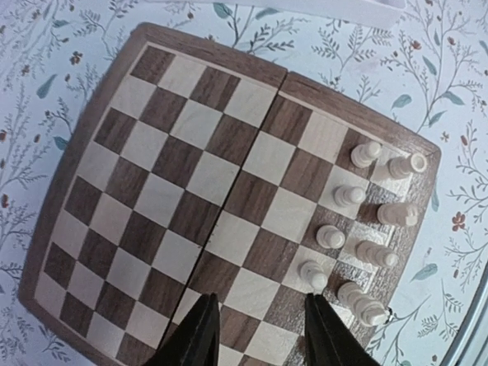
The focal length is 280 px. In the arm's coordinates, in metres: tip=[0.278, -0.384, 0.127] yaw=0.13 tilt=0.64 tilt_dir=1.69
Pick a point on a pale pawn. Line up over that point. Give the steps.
Pale pawn: pixel (363, 155)
Spot straight below the gripper: (261, 266)
Error right in the picture ≈ 0.070 m
Error up in the picture ≈ 0.075 m
Picture right, in the arm's axes = (cos(yaw), sin(yaw)) = (cos(0.13), sin(0.13)) = (0.992, 0.130)
Picture up, in the arm's axes = (-sin(yaw), cos(yaw)) = (-0.130, 0.992)
Move = error right × picture right + error up × picture up = 0.070 × (0.992, 0.130) + 0.075 × (-0.130, 0.992) = (0.060, 0.083) m
Goal = tip + move = (0.278, -0.384) + (0.060, 0.083) = (0.338, -0.301) m
Distance to move = √(0.060² + 0.083²) = 0.102 m
Lined up before moving (within 0.02 m)? 0.102 ≥ 0.02, so no
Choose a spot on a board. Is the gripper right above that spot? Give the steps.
Board: pixel (206, 159)
Spot straight below the gripper: (261, 266)
Error right in the picture ≈ -0.039 m
Error up in the picture ≈ 0.074 m
Picture right, in the arm's axes = (cos(yaw), sin(yaw)) = (cos(0.13), sin(0.13)) = (0.992, 0.130)
Picture up, in the arm's axes = (-sin(yaw), cos(yaw)) = (-0.130, 0.992)
Move = error right × picture right + error up × picture up = -0.039 × (0.992, 0.130) + 0.074 × (-0.130, 0.992) = (-0.048, 0.068) m
Goal = tip + move = (0.278, -0.384) + (-0.048, 0.068) = (0.230, -0.316) m
Distance to move = √((-0.048)² + 0.068²) = 0.083 m
Lined up (within 0.02 m)? 0.083 ≥ 0.02, so no
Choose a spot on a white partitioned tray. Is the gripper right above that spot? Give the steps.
White partitioned tray: pixel (376, 7)
Spot straight below the gripper: (261, 266)
Error right in the picture ≈ 0.105 m
Error up in the picture ≈ 0.215 m
Picture right, in the arm's axes = (cos(yaw), sin(yaw)) = (cos(0.13), sin(0.13)) = (0.992, 0.130)
Picture up, in the arm's axes = (-sin(yaw), cos(yaw)) = (-0.130, 0.992)
Move = error right × picture right + error up × picture up = 0.105 × (0.992, 0.130) + 0.215 × (-0.130, 0.992) = (0.076, 0.227) m
Goal = tip + move = (0.278, -0.384) + (0.076, 0.227) = (0.354, -0.157) m
Distance to move = √(0.076² + 0.227²) = 0.239 m
Lined up (within 0.02 m)? 0.239 ≥ 0.02, so no
